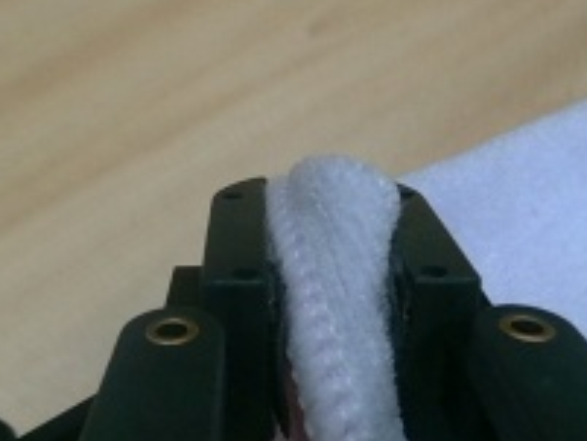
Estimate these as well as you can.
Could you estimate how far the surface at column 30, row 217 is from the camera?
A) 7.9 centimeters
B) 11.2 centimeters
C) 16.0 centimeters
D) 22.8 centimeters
C
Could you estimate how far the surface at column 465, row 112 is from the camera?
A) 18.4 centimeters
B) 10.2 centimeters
A
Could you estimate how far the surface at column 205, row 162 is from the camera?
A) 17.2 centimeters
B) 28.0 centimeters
A
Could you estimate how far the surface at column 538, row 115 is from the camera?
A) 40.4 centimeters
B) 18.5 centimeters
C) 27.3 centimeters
B
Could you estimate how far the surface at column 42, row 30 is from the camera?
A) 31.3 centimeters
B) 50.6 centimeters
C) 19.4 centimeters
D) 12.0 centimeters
C
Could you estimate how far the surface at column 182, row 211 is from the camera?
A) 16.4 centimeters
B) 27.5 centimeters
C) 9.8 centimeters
A
